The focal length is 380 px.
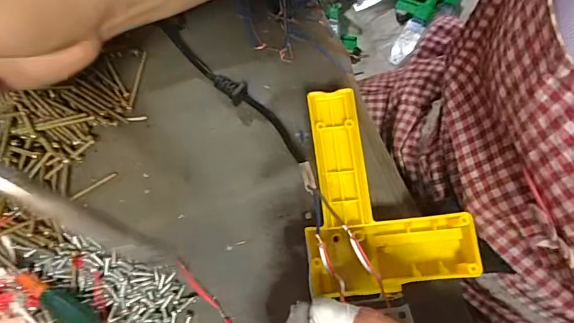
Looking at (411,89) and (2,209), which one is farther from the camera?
(411,89)

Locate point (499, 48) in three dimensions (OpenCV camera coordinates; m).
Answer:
(0.121, -0.065, 0.219)

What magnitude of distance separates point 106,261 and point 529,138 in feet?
0.941

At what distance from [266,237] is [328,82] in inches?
5.63

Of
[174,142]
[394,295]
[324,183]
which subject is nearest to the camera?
[394,295]

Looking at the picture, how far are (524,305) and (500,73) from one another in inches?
8.04

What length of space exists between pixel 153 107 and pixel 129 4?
0.142 m

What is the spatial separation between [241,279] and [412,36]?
3.676 feet

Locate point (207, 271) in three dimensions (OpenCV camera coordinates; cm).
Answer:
(-5.8, 8.1, 28.2)

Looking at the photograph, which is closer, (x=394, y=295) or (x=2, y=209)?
(x=394, y=295)

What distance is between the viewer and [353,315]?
171mm

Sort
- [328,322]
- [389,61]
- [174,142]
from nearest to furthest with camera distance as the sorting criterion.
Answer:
[328,322] → [174,142] → [389,61]

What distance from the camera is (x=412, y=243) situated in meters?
0.280

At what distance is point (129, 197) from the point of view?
30.2cm

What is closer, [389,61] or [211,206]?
[211,206]

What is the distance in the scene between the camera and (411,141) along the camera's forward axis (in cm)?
38.4

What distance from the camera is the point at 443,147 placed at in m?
0.348

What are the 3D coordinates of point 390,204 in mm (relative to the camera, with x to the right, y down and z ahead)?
(80, 33, 295)

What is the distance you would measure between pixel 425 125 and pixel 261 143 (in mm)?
177

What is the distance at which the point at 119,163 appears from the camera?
311 mm

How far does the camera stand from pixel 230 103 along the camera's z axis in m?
0.322

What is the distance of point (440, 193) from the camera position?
0.334m

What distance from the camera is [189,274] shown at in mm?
280
